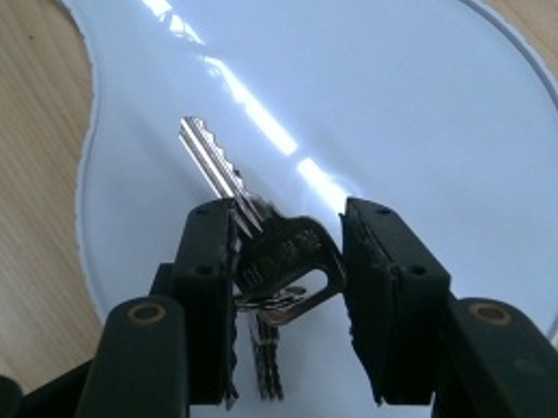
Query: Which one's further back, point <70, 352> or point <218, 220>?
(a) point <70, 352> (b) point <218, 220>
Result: a
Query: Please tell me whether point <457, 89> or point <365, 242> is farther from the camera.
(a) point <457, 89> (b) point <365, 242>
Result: a
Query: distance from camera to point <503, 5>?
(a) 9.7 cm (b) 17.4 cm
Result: b
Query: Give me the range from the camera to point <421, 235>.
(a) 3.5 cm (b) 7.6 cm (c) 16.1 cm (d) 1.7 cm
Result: c
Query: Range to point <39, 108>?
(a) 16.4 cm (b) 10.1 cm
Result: a
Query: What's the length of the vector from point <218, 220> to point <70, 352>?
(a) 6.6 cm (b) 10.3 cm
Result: b
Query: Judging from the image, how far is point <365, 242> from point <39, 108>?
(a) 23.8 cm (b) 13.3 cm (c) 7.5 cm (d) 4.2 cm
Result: b
